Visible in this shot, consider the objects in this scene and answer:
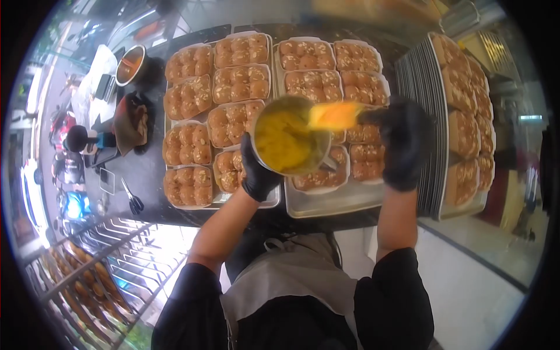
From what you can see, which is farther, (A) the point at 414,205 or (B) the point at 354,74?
(B) the point at 354,74

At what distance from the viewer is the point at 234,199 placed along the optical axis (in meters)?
0.354

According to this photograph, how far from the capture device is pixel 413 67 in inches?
15.77

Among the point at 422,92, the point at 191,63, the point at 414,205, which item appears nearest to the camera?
the point at 414,205

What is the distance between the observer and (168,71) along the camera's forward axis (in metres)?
0.474

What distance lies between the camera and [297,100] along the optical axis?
253 mm

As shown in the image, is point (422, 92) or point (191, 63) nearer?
point (422, 92)

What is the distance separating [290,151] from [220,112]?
0.975 ft

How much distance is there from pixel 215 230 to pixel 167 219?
0.405 meters

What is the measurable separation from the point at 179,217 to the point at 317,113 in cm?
61.2

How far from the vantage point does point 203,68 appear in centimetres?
47.0

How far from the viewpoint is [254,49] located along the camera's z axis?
475mm

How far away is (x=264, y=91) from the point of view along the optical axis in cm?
49.1

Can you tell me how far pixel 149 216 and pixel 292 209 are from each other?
591 millimetres

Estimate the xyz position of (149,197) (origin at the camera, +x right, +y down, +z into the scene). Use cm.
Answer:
(-52.3, 10.6, 56.9)

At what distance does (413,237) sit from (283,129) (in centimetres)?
35.9

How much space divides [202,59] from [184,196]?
45.6cm

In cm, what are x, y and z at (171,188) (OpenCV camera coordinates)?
(-35.9, 5.7, 50.8)

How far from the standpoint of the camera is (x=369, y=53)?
47.2 cm

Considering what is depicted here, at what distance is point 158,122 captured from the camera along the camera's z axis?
1.816ft

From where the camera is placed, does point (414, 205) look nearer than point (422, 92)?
Yes

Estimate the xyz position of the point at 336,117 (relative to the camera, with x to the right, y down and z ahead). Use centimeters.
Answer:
(6.8, -6.6, 20.6)

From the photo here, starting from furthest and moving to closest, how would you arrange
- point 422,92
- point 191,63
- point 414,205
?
1. point 191,63
2. point 422,92
3. point 414,205
